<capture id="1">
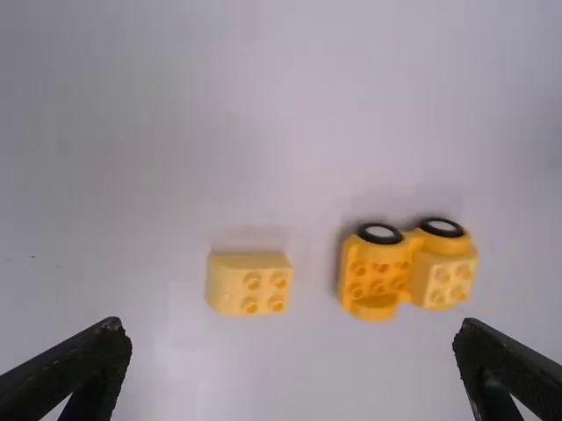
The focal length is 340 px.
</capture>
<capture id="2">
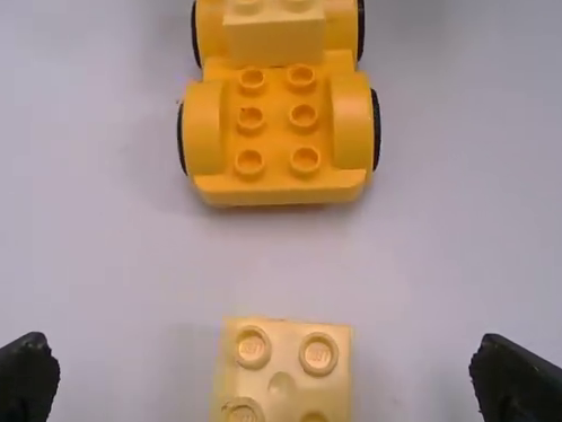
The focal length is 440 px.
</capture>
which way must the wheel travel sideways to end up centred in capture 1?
left
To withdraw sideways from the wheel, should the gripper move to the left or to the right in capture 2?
right
